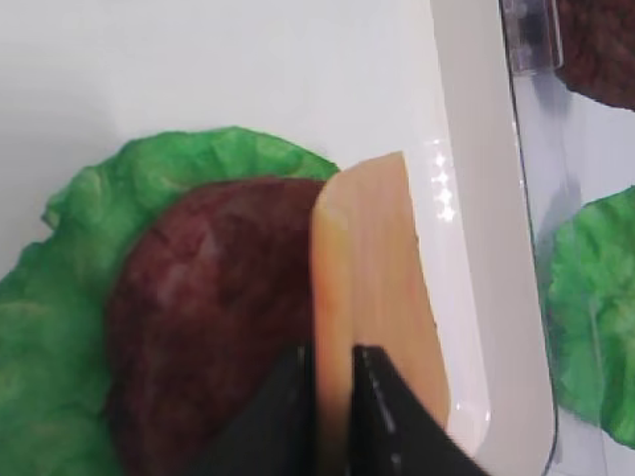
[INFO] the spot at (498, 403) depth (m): 0.260
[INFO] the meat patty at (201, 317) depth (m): 0.141
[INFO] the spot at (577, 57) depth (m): 0.264
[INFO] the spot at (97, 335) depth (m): 0.150
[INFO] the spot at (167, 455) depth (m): 0.140
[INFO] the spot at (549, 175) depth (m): 0.295
